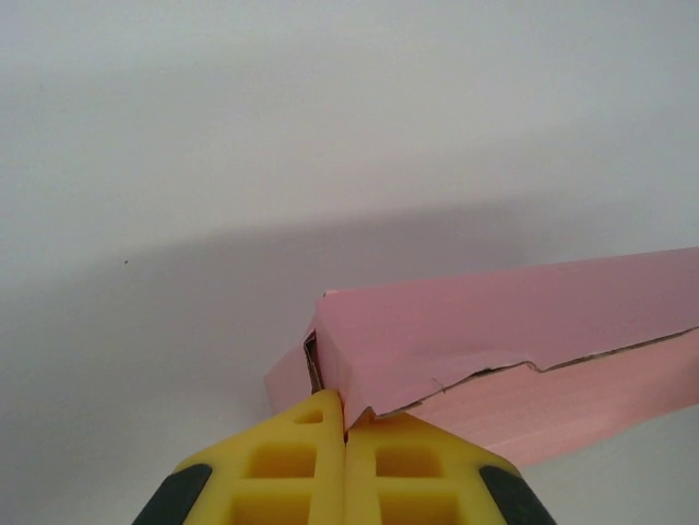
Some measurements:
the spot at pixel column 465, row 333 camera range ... 9.2 cm.
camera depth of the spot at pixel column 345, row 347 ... 8.5 cm.
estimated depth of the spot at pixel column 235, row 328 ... 18.5 cm.
